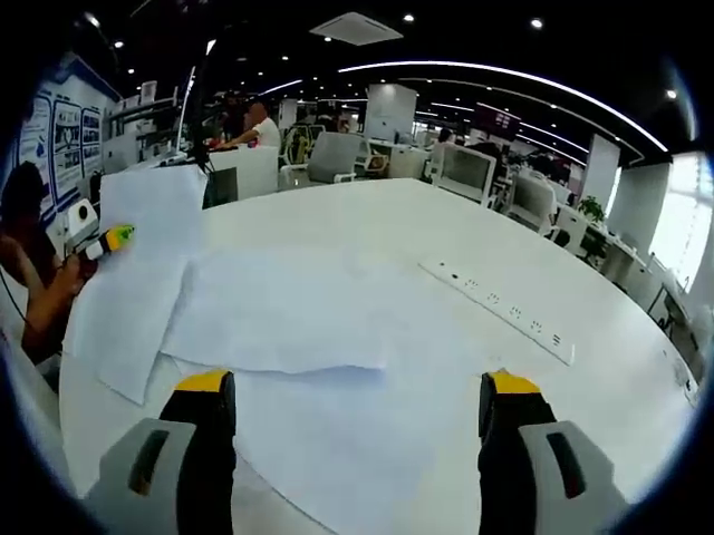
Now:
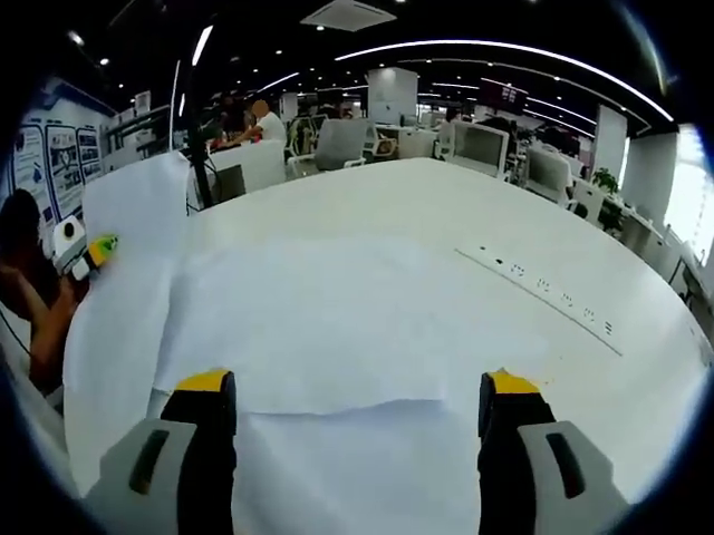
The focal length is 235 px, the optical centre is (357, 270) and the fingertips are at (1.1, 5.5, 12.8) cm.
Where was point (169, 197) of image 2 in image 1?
[188, 200]
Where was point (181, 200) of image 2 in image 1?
[197, 203]
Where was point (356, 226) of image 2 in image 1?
[337, 238]
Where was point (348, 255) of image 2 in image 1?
[328, 262]
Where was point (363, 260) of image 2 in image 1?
[339, 267]
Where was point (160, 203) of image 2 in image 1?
[180, 204]
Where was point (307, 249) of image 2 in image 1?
[294, 253]
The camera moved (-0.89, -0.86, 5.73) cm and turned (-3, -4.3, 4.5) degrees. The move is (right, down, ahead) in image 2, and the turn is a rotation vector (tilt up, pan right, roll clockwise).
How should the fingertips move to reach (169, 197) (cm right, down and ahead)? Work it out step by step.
Match in image 1: (188, 200)
Lens distortion: too large to triangulate
Estimated depth ~ 14.8 cm
Right of the camera ~ -16.4 cm
Down from the camera ~ -6.3 cm
From the fingertips = (right, down, depth) - fingertips = (-16.4, -6.3, 14.8) - (1.1, 5.5, 12.8) = (-17.5, -11.8, 2.0) cm
Would closing now pinch that exact spot? no
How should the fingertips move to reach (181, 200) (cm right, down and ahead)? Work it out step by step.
Match in image 1: (197, 203)
Lens distortion: too large to triangulate
Estimated depth ~ 16.0 cm
Right of the camera ~ -15.8 cm
Down from the camera ~ -6.3 cm
From the fingertips = (right, down, depth) - fingertips = (-15.8, -6.3, 16.0) - (1.1, 5.5, 12.8) = (-16.9, -11.8, 3.2) cm
Would closing now pinch that exact spot? no
